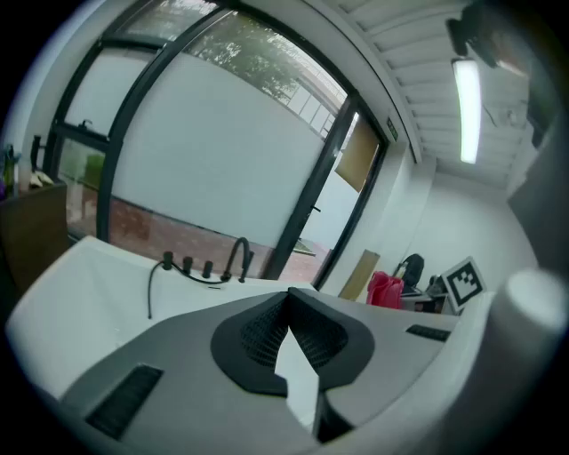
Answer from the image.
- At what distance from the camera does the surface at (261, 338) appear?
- approximately 70 millimeters
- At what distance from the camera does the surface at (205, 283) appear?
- approximately 559 millimeters
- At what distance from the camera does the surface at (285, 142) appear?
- approximately 1006 millimeters
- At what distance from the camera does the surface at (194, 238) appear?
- approximately 954 millimeters
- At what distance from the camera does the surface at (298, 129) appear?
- approximately 1006 millimeters
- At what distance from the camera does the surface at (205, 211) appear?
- approximately 930 millimeters
